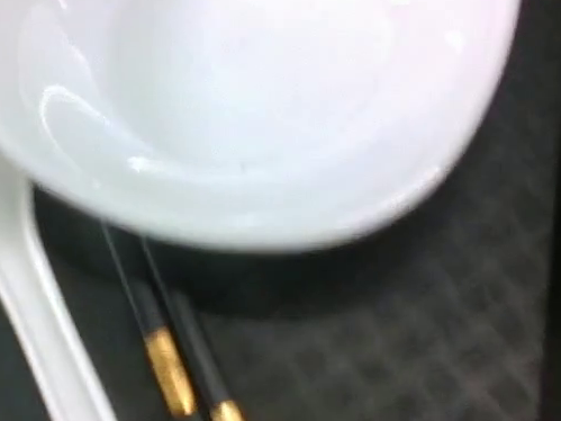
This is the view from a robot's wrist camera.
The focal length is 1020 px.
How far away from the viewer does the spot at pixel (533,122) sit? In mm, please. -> about 303 millimetres
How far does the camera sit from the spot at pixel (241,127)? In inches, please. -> about 11.7 inches
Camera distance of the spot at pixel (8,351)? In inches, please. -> about 10.7 inches
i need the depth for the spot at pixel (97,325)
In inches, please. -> about 10.9 inches
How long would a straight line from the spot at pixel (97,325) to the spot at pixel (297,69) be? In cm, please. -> about 9.6 centimetres
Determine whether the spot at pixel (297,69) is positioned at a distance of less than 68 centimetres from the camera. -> yes
